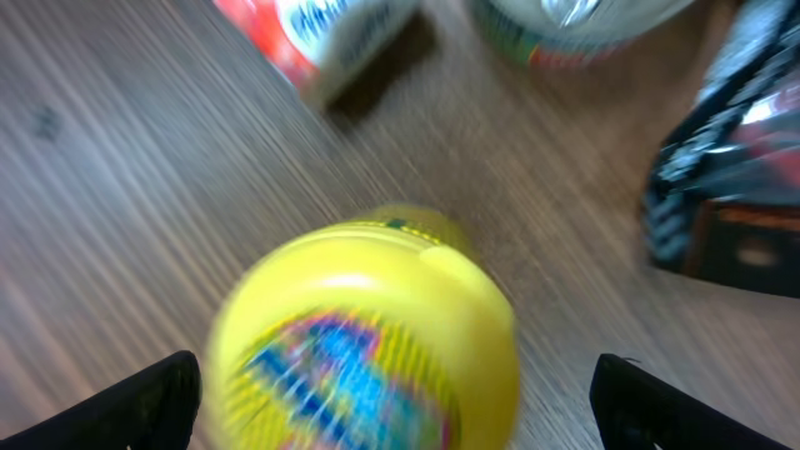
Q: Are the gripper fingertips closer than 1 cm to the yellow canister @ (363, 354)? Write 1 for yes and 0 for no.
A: 0
